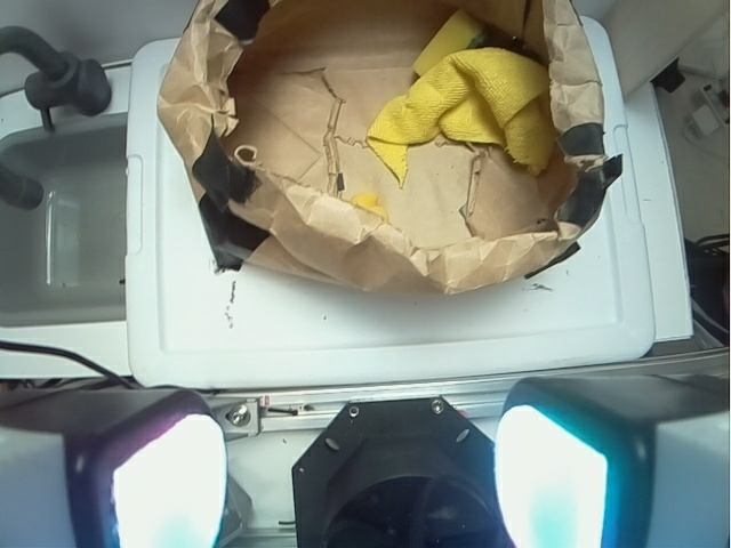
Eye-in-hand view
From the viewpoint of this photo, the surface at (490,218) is 289 mm away.
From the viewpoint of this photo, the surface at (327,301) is 305 mm away.
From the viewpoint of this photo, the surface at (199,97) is 209 mm away.
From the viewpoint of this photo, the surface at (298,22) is 296 mm away.
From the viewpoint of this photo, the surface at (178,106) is 209 mm away.
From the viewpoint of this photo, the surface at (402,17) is 305 mm away.
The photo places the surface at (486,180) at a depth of 293 mm.
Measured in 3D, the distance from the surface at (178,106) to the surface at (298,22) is 152 mm.
